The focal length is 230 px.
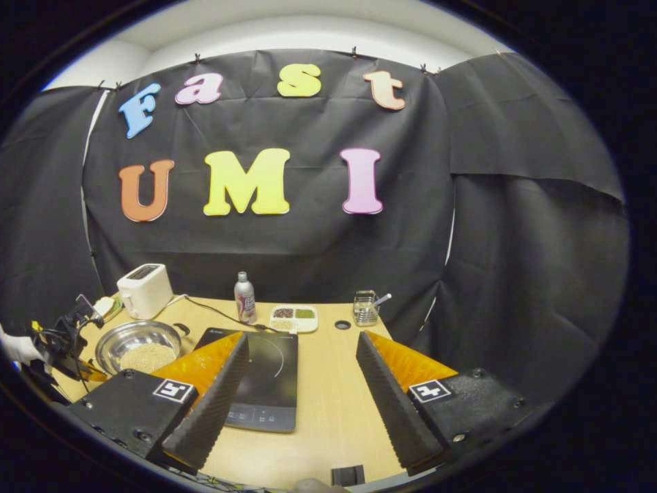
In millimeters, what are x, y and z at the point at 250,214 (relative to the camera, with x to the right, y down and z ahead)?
(-294, -139, 787)

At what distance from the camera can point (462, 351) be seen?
71.2 centimetres

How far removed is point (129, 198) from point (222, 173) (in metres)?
0.501

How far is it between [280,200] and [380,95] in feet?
2.433

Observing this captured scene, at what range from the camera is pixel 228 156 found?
2.398ft

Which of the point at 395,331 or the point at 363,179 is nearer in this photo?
the point at 363,179

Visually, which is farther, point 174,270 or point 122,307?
point 174,270

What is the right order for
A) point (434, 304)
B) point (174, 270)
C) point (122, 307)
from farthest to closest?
point (434, 304), point (174, 270), point (122, 307)

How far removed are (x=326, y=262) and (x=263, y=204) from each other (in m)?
0.351

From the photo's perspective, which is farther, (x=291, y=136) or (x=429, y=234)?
(x=429, y=234)

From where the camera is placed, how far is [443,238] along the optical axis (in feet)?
2.871

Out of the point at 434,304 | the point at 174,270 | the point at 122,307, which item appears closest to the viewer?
the point at 122,307

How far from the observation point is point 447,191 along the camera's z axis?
2.723ft

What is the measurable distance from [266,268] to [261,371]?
504 mm

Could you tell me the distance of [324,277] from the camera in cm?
87.6

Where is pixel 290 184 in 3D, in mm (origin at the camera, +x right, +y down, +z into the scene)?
(-138, -265, 787)

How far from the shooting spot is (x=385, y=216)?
850 mm

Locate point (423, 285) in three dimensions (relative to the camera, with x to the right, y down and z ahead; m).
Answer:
(0.440, 0.194, 0.920)

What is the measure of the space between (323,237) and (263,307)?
1.223 feet

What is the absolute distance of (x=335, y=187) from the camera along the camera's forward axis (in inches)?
31.68

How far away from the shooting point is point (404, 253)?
2.898ft

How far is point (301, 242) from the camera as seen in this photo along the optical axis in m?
0.830

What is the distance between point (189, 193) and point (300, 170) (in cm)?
46.0
